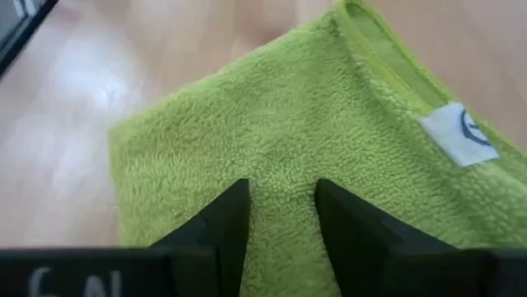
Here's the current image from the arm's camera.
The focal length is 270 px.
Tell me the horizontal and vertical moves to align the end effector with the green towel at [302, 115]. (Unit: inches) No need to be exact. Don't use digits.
Right zero inches, up one inch.

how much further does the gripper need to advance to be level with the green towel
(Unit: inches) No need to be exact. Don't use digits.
One inch.

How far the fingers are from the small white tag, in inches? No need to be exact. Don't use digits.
Three inches.

